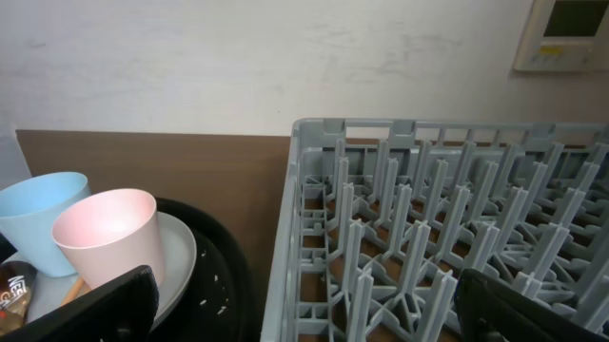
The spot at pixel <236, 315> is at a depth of 26 centimeters.
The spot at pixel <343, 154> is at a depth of 42 centimeters.
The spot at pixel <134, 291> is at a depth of 8 centimeters.
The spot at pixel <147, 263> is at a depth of 26 centimeters.
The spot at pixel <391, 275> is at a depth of 30 centimeters.
